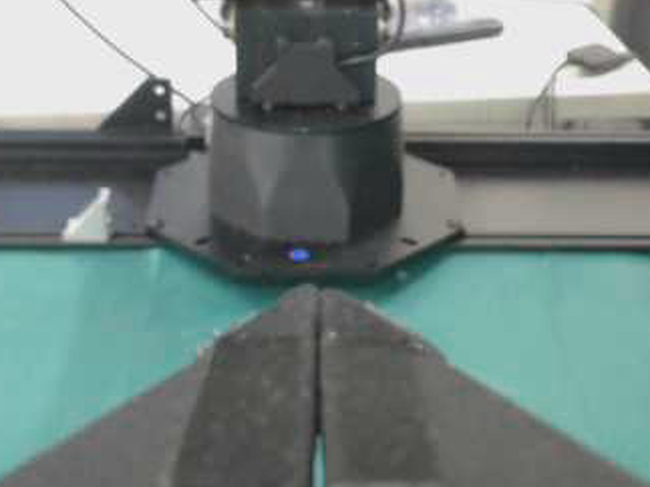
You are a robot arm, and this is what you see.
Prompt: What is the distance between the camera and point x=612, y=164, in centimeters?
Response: 95.8 cm

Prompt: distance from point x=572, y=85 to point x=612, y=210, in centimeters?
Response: 25.4 cm

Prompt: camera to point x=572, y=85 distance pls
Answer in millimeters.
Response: 1118 mm

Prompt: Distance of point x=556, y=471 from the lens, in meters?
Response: 0.099 m

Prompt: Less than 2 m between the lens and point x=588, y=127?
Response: yes

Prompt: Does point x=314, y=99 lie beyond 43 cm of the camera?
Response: yes

